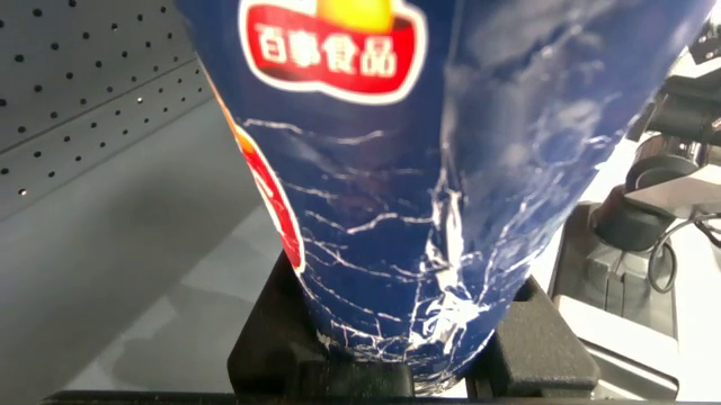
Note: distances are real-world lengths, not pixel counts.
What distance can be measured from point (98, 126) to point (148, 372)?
229mm

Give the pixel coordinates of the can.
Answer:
(417, 169)

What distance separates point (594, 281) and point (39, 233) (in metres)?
0.605

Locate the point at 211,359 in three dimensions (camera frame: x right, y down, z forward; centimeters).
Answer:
(-10.3, 10.6, 25.3)

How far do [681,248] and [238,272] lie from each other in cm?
60.9

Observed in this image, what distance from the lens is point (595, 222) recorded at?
1.756 ft

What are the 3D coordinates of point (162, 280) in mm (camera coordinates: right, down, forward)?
(-156, 59, 290)

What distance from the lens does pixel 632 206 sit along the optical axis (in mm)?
474

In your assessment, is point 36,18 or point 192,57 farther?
point 192,57

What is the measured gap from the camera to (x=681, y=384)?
40.0cm

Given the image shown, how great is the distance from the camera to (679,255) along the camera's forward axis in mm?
519

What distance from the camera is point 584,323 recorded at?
44.0 cm

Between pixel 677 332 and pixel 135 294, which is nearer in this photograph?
pixel 135 294

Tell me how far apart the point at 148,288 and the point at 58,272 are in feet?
0.225

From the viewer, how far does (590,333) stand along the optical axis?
43.2 centimetres

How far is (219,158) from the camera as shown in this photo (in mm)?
388

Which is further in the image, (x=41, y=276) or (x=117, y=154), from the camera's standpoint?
(x=117, y=154)

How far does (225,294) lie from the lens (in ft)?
0.950
